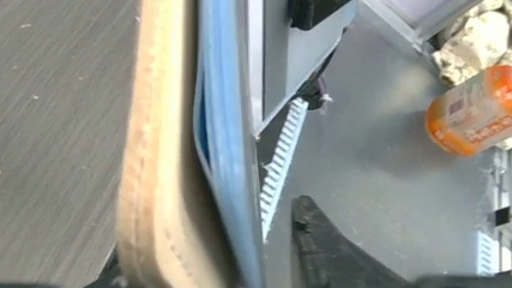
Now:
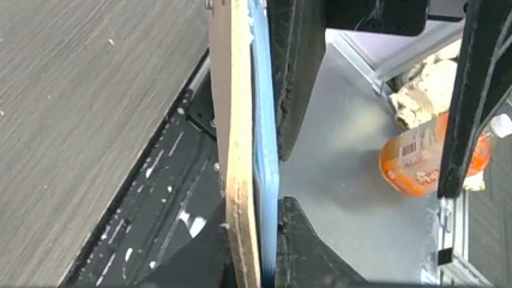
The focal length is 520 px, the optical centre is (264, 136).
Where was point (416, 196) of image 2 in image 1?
[467, 155]
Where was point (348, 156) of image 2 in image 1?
[393, 119]
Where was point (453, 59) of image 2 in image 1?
[498, 10]
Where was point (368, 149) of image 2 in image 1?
[413, 110]
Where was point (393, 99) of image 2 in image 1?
[437, 57]
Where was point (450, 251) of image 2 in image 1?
[507, 210]
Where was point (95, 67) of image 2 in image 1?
[125, 46]
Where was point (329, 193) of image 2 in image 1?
[375, 159]
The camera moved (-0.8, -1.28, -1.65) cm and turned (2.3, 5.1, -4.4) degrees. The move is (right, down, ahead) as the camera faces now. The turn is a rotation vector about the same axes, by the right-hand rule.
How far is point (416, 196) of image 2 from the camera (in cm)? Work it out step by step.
Match in image 1: (467, 155)
Lens distortion: small
Corrected for the turn = (467, 155) rotated by (-2.3, -5.1, 4.4) degrees = (413, 188)
Shift in y = 188 − 196 = -8 px, too small to triangulate
Depth ≈ 86.0 cm
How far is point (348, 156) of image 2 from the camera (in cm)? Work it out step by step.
Match in image 1: (393, 119)
Lens distortion: small
Corrected for the turn = (393, 119) rotated by (-2.3, -5.1, 4.4) degrees = (345, 148)
Shift in y = 148 − 156 = -8 px, too small to triangulate
Depth ≈ 80.5 cm
